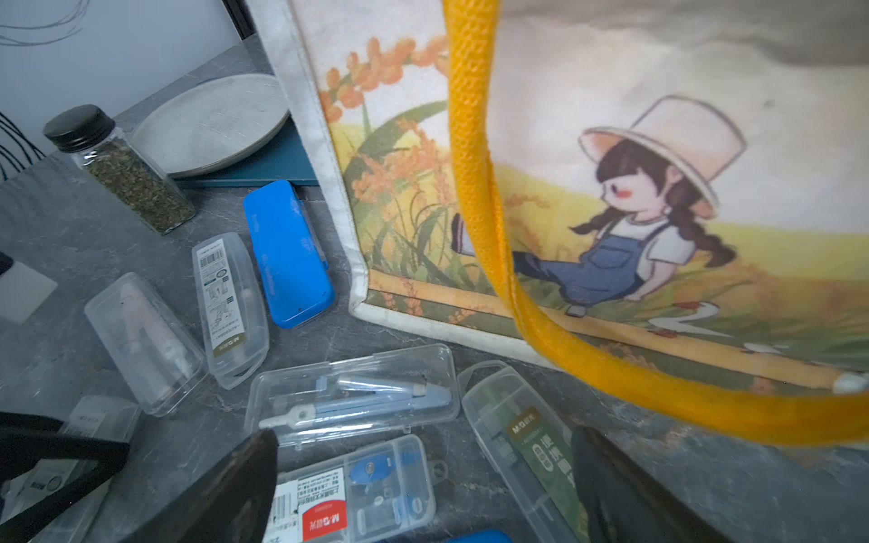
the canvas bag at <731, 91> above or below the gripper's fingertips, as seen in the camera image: above
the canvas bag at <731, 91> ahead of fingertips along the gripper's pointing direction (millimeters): 34
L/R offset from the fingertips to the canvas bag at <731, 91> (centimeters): right by 8.5
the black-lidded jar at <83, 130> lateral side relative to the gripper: left
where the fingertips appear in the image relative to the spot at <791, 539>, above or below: above
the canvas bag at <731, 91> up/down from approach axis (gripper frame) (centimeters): up by 9.2
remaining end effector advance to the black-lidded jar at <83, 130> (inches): 7.7
